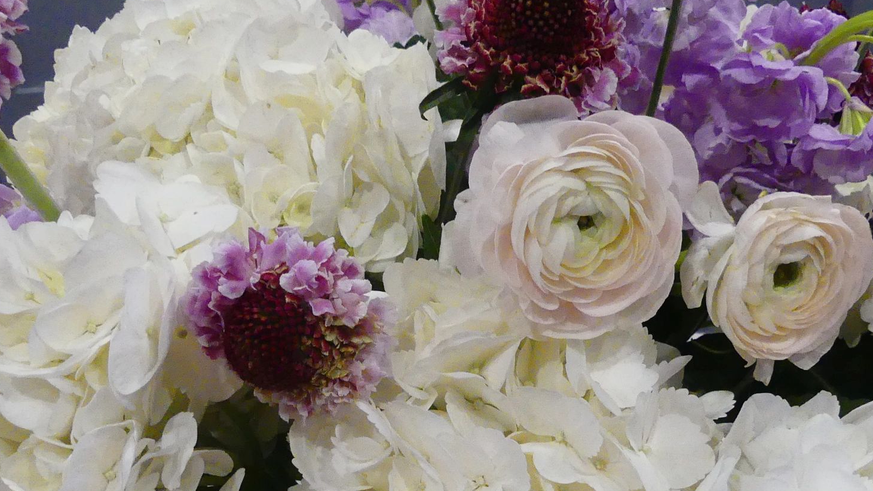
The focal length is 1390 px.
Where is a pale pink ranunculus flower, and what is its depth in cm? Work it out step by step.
Pixel: (576, 213)
Opposite edges: (465, 192), (683, 238)
Apparent size = sqrt((683 - 465)^2 + (238 - 192)^2) = 223 px
True size ≈ 6.4 cm
Depth = focal length * true size / apparent size = 1390 * 6.4 / 223 = 39.9 cm
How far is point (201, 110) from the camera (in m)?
0.45
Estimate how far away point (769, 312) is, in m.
0.42
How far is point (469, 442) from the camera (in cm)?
40.4
